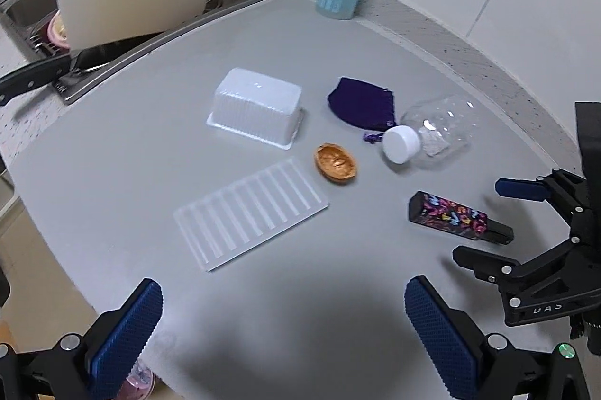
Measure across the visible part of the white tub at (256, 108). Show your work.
Real size ≈ 5.7 cm
Edges: (247, 137), (268, 75)
Size in the image = √((268 - 247)² + (137 - 75)²) = 65 px
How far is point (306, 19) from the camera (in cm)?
37.5
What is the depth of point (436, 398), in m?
0.162
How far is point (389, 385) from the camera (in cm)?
16.6
